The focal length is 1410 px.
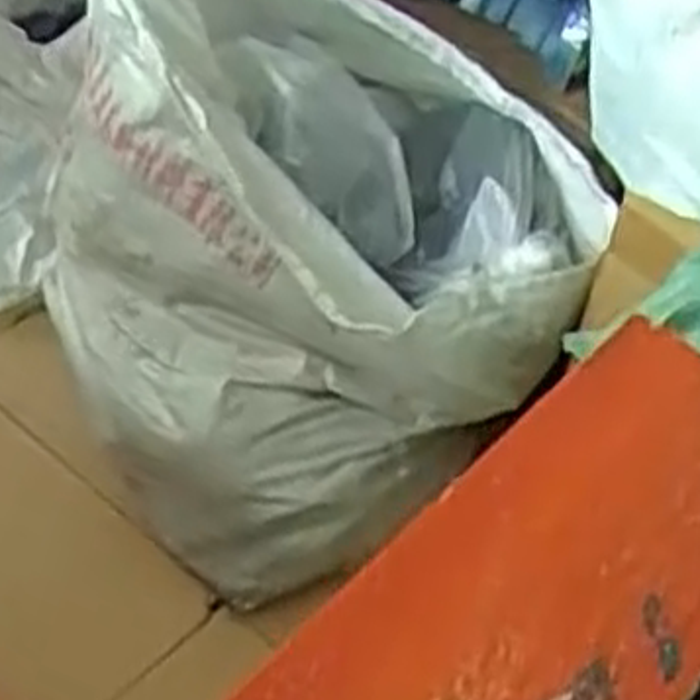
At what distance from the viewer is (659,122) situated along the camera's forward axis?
3.809ft

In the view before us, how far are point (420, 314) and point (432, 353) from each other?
54mm

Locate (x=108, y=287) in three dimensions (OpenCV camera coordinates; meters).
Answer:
(-0.256, -0.067, 1.508)

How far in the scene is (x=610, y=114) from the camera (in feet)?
3.92

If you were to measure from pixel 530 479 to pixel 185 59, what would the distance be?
874mm

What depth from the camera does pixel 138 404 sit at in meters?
1.50

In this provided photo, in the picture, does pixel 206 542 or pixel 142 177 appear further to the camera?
pixel 206 542

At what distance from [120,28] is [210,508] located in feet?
1.73

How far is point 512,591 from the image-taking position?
19.16 inches

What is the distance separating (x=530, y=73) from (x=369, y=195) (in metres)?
0.22

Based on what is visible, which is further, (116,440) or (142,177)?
(116,440)

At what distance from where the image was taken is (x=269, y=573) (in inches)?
61.11

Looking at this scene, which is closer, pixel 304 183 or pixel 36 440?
pixel 304 183

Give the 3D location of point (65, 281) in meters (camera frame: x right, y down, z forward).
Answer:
(-0.314, -0.076, 1.567)

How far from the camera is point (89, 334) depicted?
1.55m

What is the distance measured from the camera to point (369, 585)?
486mm

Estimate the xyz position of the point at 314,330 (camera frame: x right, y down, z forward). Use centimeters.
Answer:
(-3.6, -2.0, 143.0)

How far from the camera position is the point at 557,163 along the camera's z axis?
148.7 cm

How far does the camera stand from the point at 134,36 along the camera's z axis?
1309mm

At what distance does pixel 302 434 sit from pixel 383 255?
212mm

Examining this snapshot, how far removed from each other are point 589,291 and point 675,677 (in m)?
0.98
